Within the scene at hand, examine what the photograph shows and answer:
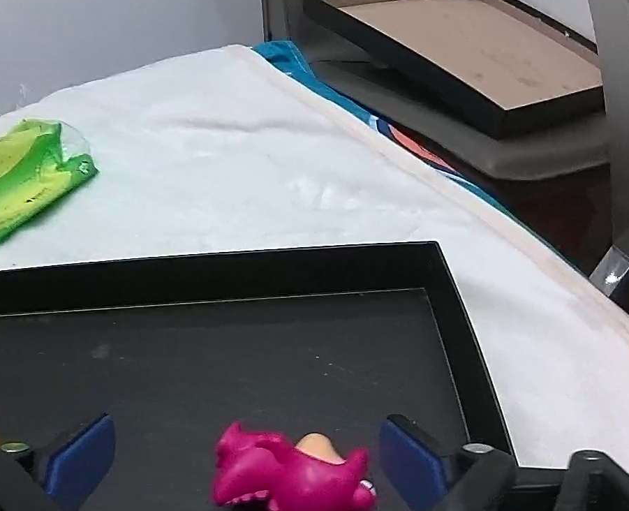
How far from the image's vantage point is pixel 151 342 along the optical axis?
25.5 centimetres

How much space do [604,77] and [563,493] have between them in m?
0.377

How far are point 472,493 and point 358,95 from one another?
1.791ft

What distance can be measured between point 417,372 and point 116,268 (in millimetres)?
162

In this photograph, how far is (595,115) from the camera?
56.5 cm

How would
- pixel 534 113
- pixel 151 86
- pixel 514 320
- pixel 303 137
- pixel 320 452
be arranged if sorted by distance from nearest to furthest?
pixel 320 452 < pixel 514 320 < pixel 303 137 < pixel 534 113 < pixel 151 86

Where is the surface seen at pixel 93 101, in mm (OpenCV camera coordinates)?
(-241, -176, 525)

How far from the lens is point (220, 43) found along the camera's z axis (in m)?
1.506

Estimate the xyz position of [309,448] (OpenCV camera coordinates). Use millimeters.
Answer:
(-1, 72, 186)

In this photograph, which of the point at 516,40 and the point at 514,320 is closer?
the point at 514,320

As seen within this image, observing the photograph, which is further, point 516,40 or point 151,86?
point 516,40

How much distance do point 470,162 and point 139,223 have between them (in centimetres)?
28.7

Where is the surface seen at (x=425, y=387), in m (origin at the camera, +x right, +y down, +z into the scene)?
(0.054, 0.062, 0.240)

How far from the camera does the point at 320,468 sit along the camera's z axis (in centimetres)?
17.1

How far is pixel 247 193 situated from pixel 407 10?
45.6cm

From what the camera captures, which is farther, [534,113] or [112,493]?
[534,113]

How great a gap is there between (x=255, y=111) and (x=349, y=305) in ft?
0.882

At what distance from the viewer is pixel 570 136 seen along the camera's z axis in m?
0.519

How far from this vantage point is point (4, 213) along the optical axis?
13.18 inches

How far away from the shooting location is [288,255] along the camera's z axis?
266mm

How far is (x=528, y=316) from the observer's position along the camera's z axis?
0.269 m

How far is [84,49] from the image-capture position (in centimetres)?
128.1

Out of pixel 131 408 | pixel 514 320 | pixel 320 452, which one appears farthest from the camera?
pixel 514 320
